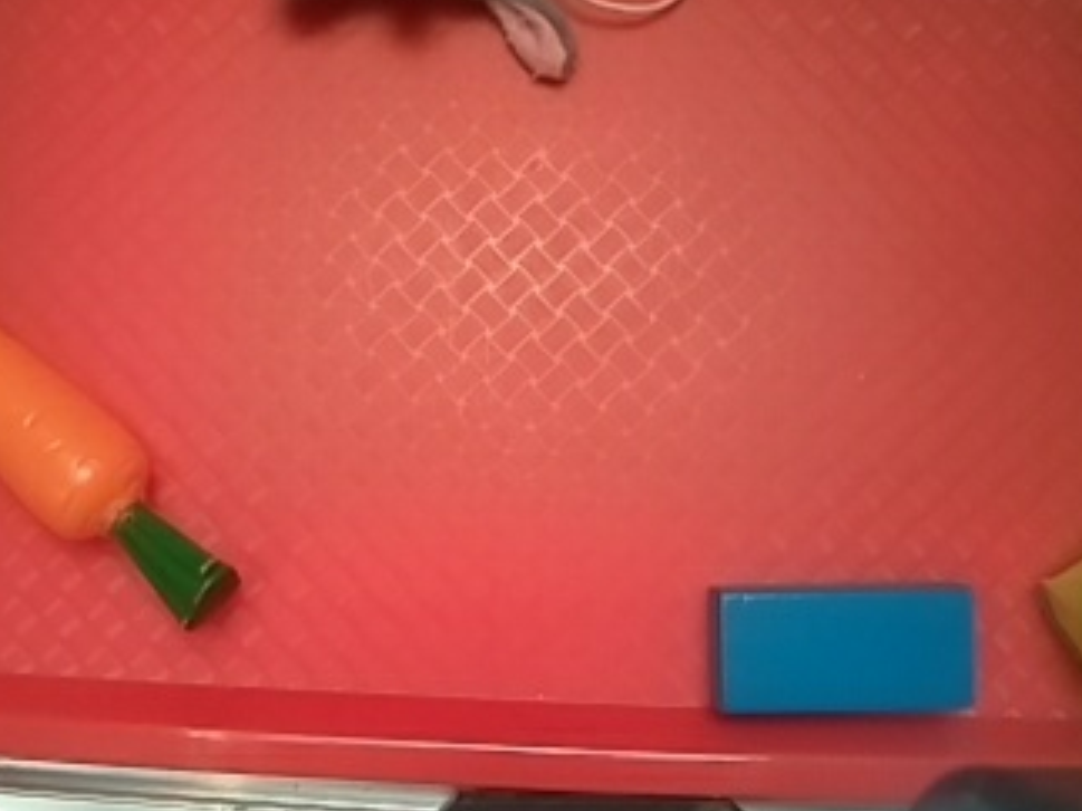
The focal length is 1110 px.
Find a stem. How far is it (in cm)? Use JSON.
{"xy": [172, 561], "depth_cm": 26.3}
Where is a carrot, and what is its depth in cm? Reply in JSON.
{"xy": [45, 440], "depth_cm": 26.5}
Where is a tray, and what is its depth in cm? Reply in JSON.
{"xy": [865, 273], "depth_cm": 28.3}
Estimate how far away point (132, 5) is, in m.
0.295
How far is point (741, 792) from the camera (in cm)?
26.3
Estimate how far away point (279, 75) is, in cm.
29.2
